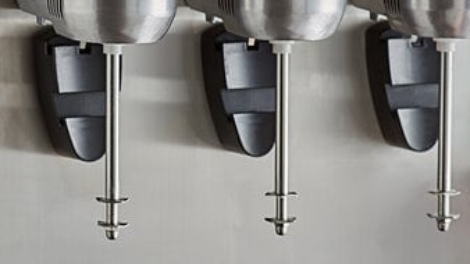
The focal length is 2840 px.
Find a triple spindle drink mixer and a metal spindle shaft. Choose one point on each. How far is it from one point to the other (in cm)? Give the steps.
Triple spindle drink mixer: pixel (210, 114), depth ≈ 211.2 cm
Metal spindle shaft: pixel (111, 142), depth ≈ 203.1 cm
Gap in the image plane ≈ 7.3 cm
Depth gap = 211.2 − 203.1 = 8.1 cm
Total distance = √(gap in the image plane² + depth gap²) = √(7.3² + 8.1²) = 10.9 cm
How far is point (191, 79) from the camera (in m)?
2.104
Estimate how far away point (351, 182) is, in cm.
213.7
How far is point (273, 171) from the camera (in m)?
2.120
